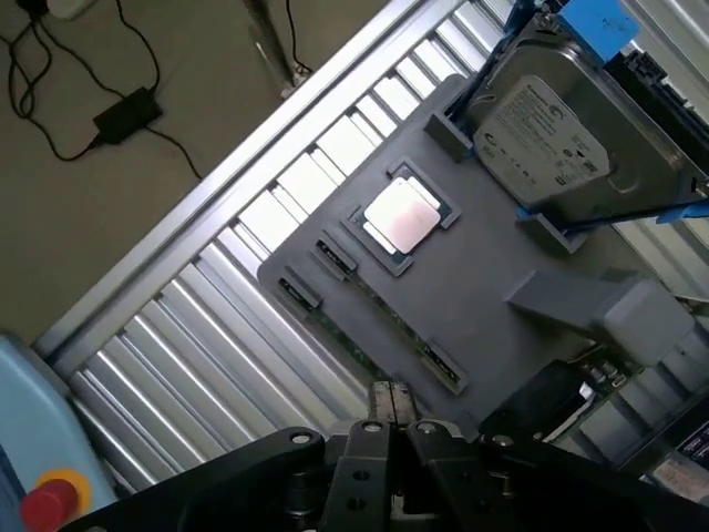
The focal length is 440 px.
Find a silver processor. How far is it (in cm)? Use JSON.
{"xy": [400, 216], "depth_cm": 29.8}
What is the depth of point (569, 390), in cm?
24.6
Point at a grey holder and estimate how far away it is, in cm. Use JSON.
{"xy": [476, 277], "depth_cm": 31.2}
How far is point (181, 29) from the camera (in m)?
1.136
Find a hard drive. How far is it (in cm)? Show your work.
Location: (544, 133)
Edges: (504, 50), (661, 207)
Size in the image = √((661 − 504)² + (207 − 50)²) = 222 px
Physical size ≈ 9.9 cm
Distance from the camera = focal length × physical size ÷ size in the image = 440 × 9.9 ÷ 222 = 19.6 cm
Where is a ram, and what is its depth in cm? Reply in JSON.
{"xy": [355, 351], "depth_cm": 31.5}
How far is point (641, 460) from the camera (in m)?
0.305
